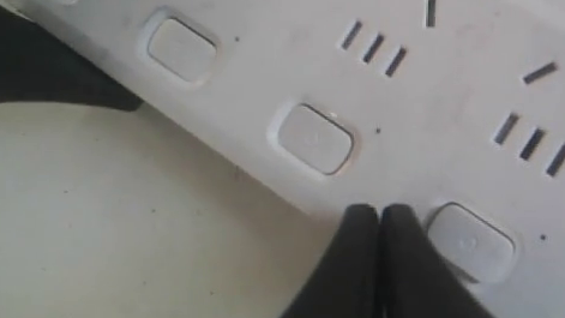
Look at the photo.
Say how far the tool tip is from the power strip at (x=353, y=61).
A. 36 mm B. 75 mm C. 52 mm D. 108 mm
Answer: C
